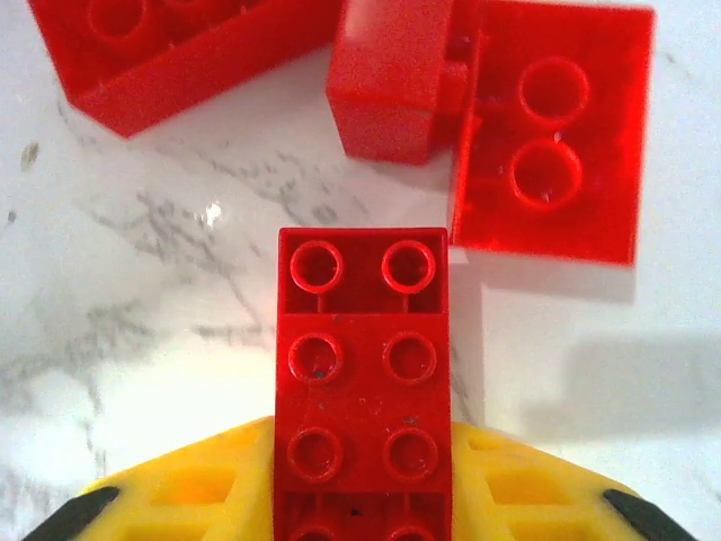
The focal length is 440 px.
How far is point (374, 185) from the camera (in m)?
0.105
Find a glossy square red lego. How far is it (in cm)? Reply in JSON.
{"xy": [549, 163], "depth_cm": 8.0}
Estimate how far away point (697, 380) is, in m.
0.095
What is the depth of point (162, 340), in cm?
10.6
